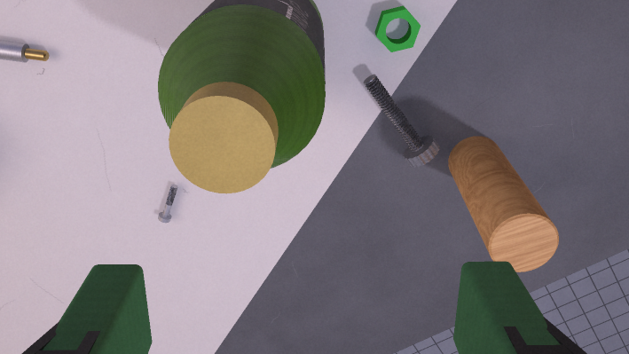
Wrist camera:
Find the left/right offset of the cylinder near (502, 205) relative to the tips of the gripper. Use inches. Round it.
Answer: Right 3 inches
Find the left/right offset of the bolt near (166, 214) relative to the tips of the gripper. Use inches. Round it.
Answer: Left 3 inches
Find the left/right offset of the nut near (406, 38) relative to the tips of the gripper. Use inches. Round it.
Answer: Right 2 inches
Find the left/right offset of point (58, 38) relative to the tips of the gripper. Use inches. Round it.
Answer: Left 5 inches
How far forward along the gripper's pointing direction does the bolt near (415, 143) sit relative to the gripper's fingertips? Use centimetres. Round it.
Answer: 19 centimetres
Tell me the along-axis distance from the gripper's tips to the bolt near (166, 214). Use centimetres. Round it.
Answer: 21 centimetres
